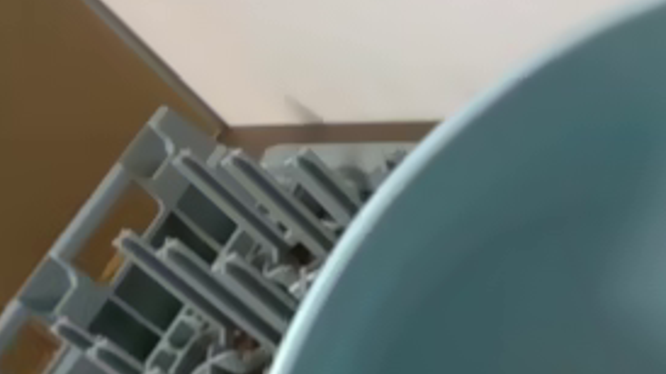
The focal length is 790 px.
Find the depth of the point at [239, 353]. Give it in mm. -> Roughly 392 millimeters.
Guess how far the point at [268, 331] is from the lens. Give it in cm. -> Roughly 37.0 centimeters.
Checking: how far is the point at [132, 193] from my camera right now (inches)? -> Roughly 17.5 inches.
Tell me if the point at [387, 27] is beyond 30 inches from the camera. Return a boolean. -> False
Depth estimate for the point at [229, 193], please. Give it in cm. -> Roughly 41.8 centimeters.
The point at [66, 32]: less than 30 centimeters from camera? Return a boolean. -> False
